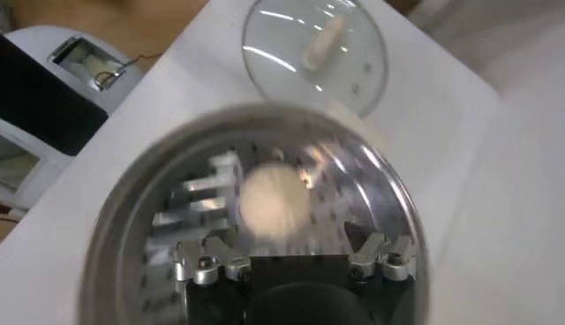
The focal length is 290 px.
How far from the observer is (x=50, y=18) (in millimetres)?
1157

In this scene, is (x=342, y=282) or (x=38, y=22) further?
(x=38, y=22)

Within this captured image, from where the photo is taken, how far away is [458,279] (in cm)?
53.1

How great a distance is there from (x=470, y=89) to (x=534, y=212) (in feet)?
0.951

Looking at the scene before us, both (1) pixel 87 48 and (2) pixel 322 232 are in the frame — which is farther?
(1) pixel 87 48

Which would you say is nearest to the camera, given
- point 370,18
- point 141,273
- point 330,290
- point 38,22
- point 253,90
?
point 330,290

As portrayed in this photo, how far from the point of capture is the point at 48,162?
85.5 centimetres

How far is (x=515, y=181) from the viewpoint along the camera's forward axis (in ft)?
1.988

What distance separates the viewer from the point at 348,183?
0.333 m

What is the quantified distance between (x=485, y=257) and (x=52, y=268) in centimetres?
71.9

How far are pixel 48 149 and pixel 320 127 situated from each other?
3.035ft

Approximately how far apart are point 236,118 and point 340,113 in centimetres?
30.4

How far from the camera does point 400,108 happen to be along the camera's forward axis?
22.60 inches

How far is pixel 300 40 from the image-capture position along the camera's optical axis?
1.797ft

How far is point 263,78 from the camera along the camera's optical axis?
0.516 metres

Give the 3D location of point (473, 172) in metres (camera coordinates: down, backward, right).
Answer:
(0.009, -0.586, 0.384)

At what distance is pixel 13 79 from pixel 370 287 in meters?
0.894

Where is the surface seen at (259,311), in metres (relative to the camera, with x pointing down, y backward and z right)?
(0.058, -0.117, -0.010)

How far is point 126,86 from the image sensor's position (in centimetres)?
98.2

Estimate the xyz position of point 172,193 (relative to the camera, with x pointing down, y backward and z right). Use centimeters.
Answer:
(2.7, -29.9, -11.6)

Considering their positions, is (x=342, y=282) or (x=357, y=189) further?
(x=357, y=189)

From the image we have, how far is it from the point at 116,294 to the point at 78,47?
1.050 metres

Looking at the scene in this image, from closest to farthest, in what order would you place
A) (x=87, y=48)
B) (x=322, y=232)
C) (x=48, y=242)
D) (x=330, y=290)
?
(x=330, y=290)
(x=322, y=232)
(x=48, y=242)
(x=87, y=48)
